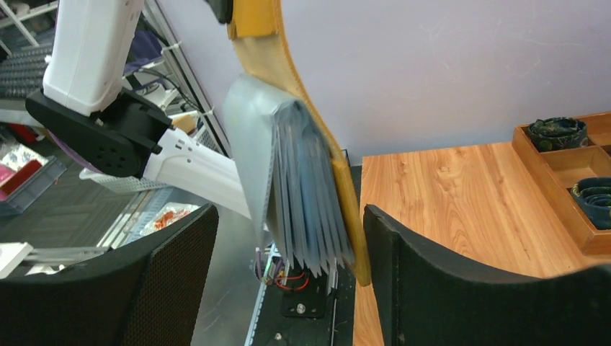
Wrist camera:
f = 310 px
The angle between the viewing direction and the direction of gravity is 52 degrees.
